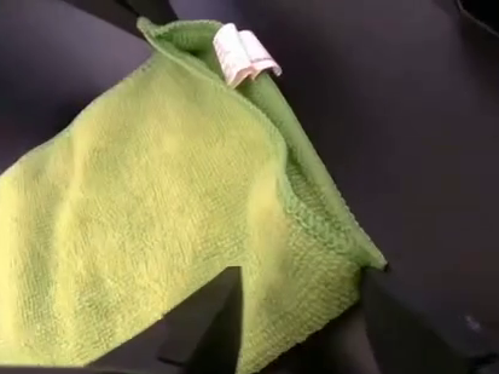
Image-space vertical direction of the towel at [177, 189] relative to the white tag at [244, 56]: up or down?
Answer:
down
What direction should the gripper shift laterally to get closer to the white tag at [244, 56]?
Answer:
left
Would a 4.3 cm forward shift leave the gripper's fingertips short of the white tag at [244, 56]? Write 1 for yes and 0 for no.
Answer:
1
Is the towel at [177, 189] placed to the right of the hand? Write 1 for yes and 0 for no.
Answer:
0
